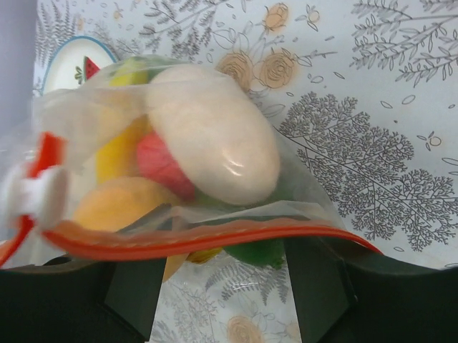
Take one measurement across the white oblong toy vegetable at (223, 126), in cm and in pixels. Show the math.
Real span ≈ 5.3 cm
Endpoints: (177, 162), (253, 105)
Apparent span = √((253 - 177)² + (162 - 105)²) = 95 px
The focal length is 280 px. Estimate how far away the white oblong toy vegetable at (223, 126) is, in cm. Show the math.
Distance = focal length · real span / apparent span = 280 · 5.3 / 95 = 15.6 cm
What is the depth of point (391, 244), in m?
0.185
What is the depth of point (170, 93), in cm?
16.4
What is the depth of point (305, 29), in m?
0.201
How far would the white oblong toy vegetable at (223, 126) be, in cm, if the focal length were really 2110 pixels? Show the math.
Distance = focal length · real span / apparent span = 2110 · 5.3 / 95 = 117.7 cm
